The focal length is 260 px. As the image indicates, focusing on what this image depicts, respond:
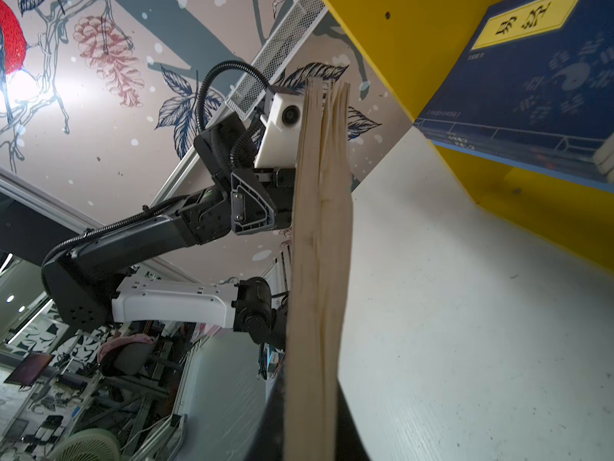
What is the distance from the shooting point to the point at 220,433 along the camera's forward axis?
557 mm

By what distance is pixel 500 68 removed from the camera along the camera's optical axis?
0.227m

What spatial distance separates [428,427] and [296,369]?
12.22 inches

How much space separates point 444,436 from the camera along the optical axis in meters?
0.270

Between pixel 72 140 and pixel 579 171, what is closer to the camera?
pixel 579 171

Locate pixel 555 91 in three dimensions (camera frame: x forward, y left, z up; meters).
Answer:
(0.177, -0.170, 0.089)

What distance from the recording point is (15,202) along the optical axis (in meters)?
0.718

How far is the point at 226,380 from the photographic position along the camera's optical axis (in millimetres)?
656

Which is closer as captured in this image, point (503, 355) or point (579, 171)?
point (579, 171)

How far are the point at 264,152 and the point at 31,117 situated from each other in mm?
663

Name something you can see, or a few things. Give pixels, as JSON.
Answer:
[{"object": "pages", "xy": [317, 260]}]

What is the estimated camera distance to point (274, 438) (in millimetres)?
62

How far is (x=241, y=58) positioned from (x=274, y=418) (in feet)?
2.256

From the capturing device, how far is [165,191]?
2.202ft

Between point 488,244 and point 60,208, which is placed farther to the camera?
point 60,208

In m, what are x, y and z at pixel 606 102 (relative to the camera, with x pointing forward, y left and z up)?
(0.149, -0.172, 0.069)

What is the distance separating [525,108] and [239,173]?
24.5 cm

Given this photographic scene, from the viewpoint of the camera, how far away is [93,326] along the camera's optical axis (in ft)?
1.327
